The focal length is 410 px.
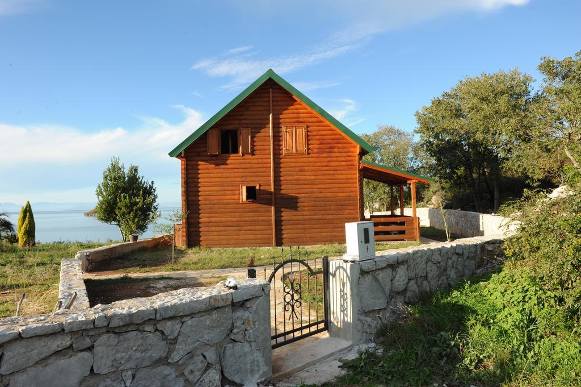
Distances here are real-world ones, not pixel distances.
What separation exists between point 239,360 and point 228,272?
7257mm

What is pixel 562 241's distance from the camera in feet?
21.8

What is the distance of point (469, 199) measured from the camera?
112 ft

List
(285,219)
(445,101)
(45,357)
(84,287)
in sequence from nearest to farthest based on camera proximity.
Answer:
(45,357) < (84,287) < (285,219) < (445,101)

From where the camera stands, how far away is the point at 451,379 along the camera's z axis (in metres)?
5.35

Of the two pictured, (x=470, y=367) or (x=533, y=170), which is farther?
(x=533, y=170)

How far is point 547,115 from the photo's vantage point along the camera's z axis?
2038 centimetres

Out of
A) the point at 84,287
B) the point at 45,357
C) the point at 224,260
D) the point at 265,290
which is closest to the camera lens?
the point at 45,357

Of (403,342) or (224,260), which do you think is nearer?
(403,342)

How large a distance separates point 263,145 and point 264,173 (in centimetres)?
116

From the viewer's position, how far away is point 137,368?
4.07m

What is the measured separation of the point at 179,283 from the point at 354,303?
18.3 feet

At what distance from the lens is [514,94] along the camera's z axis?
2925 centimetres

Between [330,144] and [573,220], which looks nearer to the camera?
[573,220]

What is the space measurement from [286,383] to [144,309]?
2.07 meters

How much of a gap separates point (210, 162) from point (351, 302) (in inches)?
495

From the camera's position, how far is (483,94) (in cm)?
2869

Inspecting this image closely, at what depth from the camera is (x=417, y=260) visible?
24.7ft

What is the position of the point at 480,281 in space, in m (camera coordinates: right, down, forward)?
(3.66, 1.70, 8.00)

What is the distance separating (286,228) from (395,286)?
36.0 ft

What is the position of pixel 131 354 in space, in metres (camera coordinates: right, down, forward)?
(-1.54, 1.56, 4.02)

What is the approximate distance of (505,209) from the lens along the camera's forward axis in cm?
950

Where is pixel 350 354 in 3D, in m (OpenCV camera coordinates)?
(0.85, 2.28, 5.86)
